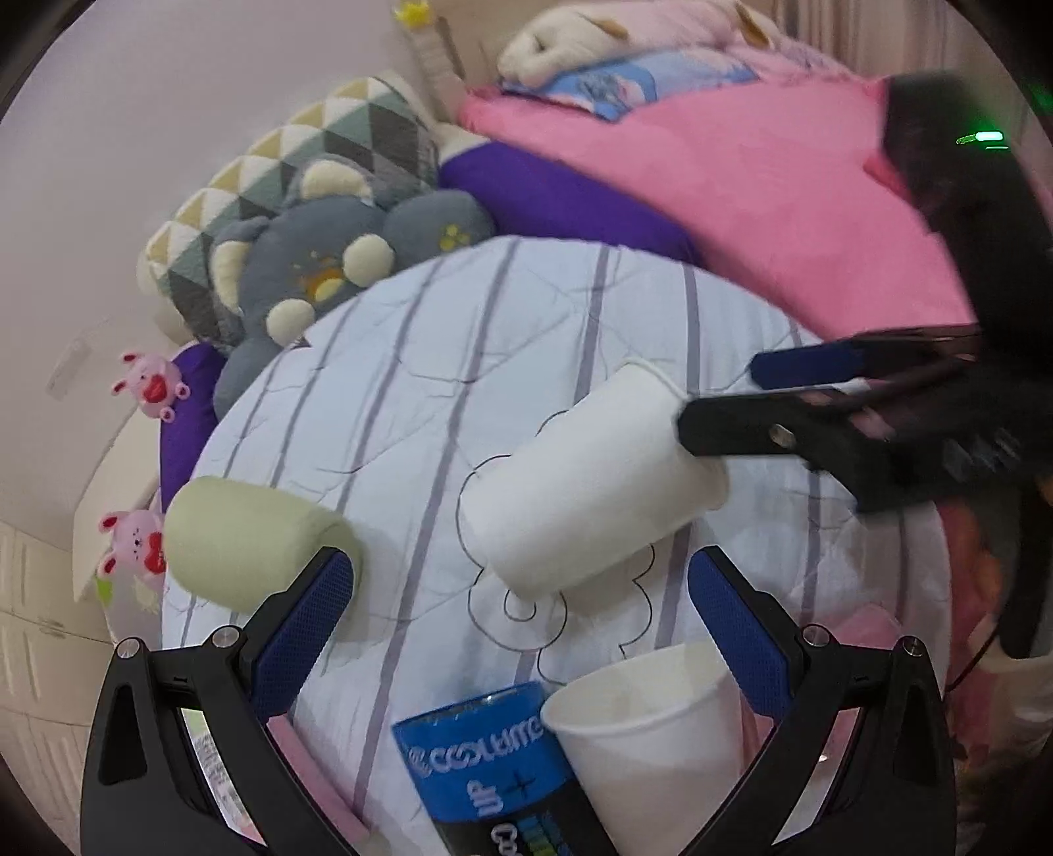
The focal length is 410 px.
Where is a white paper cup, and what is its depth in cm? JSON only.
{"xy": [585, 487], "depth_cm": 13.4}
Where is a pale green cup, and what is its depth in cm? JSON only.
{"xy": [250, 546], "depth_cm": 15.2}
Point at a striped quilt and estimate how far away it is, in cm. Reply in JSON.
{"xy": [409, 409], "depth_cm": 23.2}
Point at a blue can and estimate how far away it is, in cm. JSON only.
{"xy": [487, 764], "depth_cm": 9.9}
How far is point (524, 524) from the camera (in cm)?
14.0
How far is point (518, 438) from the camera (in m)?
0.21
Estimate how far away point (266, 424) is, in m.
0.26
